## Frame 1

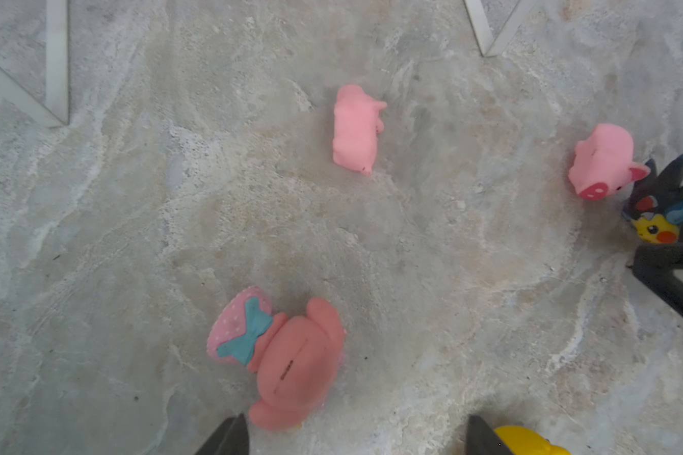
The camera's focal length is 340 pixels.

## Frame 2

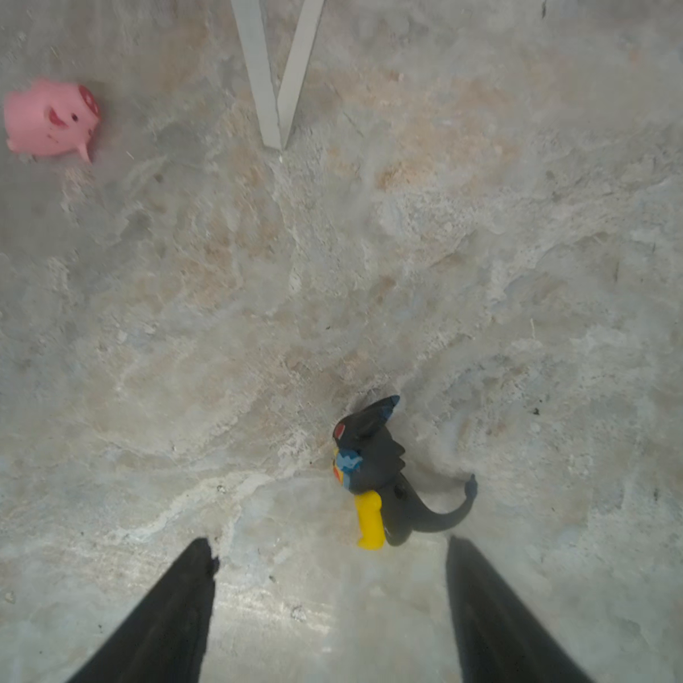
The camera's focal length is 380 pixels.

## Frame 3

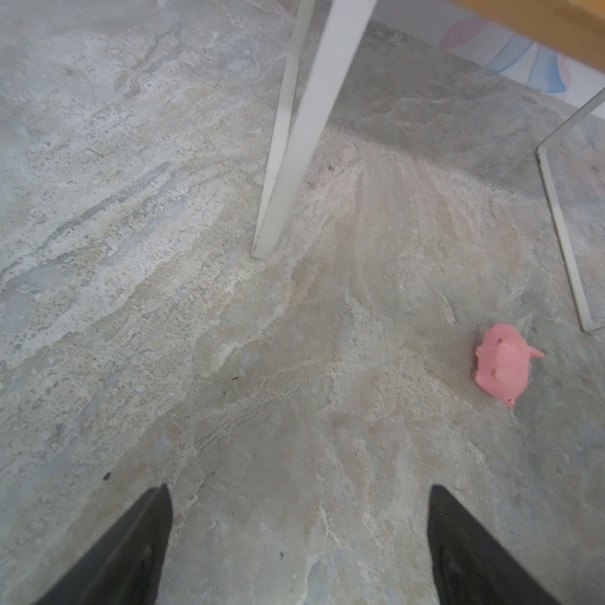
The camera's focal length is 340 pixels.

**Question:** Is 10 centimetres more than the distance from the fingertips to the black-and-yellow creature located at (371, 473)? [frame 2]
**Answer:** Yes.

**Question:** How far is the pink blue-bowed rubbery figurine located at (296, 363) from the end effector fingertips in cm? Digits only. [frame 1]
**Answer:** 5.9

